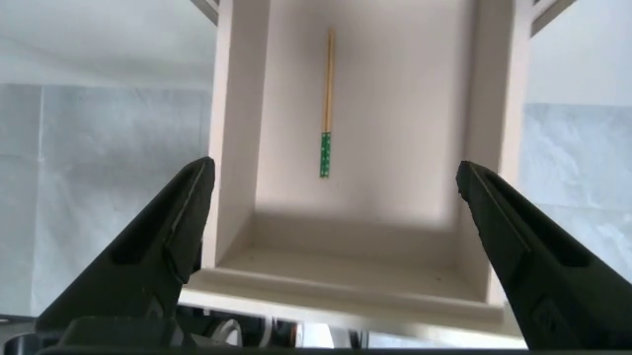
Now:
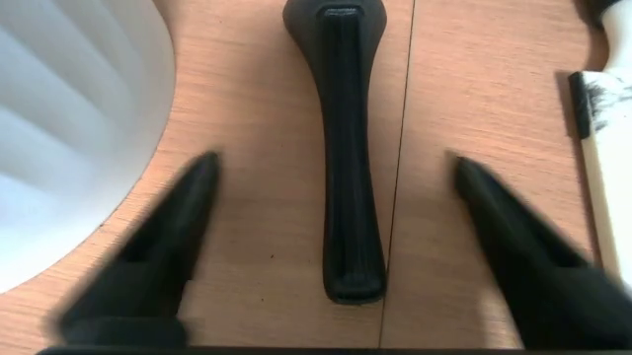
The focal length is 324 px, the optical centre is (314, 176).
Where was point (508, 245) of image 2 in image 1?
on the gripper
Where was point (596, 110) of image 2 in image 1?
out of view
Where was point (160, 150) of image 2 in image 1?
out of view
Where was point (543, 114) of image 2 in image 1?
out of view
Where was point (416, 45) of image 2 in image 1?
out of view
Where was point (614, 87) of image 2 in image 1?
out of view
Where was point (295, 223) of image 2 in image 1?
out of view
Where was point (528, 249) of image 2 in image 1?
on the gripper
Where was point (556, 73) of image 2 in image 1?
out of view
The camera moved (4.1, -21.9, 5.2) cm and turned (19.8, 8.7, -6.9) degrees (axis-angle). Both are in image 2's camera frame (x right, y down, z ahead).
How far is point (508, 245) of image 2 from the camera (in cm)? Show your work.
Match in image 1: it moves with the camera, so can't triangulate
Estimated depth: about 9.1 cm
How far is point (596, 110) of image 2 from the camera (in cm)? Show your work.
Match in image 1: out of view, so can't triangulate
Estimated depth: about 13.3 cm
